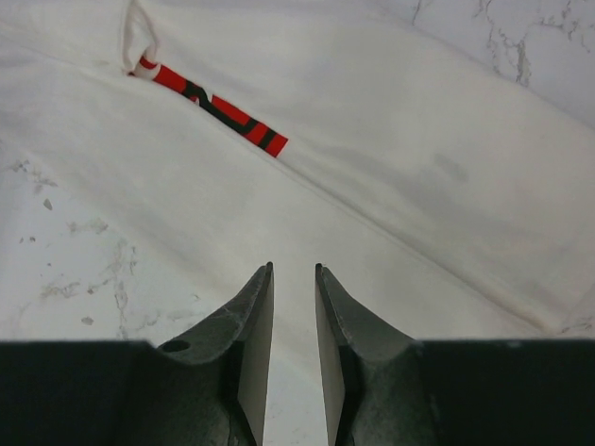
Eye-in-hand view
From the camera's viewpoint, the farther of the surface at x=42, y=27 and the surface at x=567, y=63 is the surface at x=42, y=27.
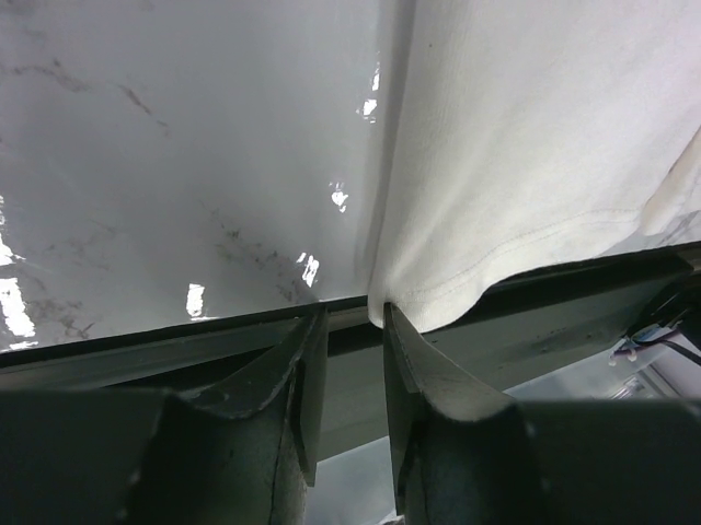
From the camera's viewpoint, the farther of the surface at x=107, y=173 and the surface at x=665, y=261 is the surface at x=665, y=261.
